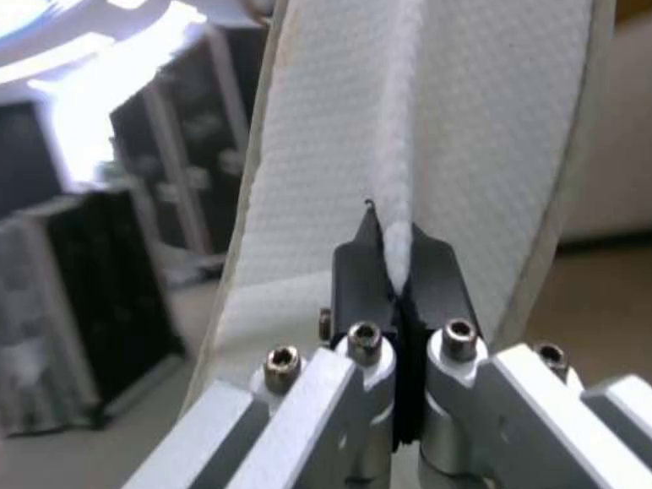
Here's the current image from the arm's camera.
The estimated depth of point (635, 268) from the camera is 4.0 feet.
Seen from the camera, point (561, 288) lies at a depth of 4.2 feet.
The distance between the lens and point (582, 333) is 3.5 feet.
